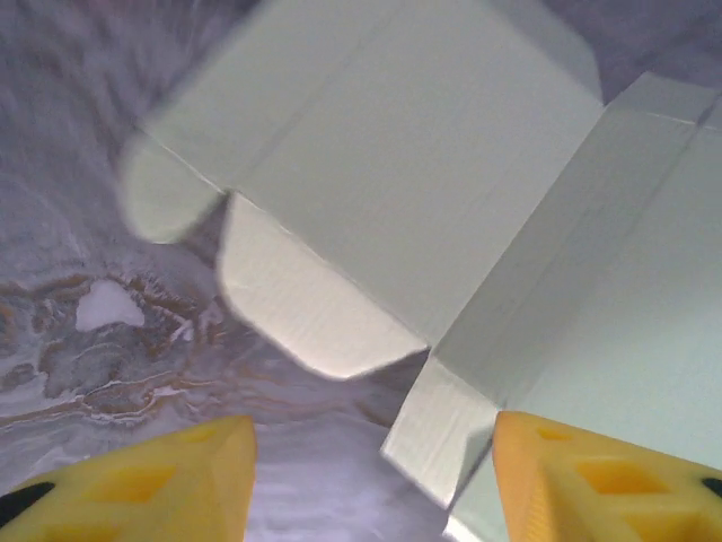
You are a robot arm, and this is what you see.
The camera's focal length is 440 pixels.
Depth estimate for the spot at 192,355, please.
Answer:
Approximately 0.169 metres.
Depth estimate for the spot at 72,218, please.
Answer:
Approximately 0.156 metres.
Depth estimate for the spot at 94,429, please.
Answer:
Approximately 0.153 metres.
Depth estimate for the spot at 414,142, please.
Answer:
Approximately 0.220 metres.
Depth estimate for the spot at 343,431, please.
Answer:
Approximately 0.192 metres.
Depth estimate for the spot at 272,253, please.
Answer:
Approximately 0.185 metres.
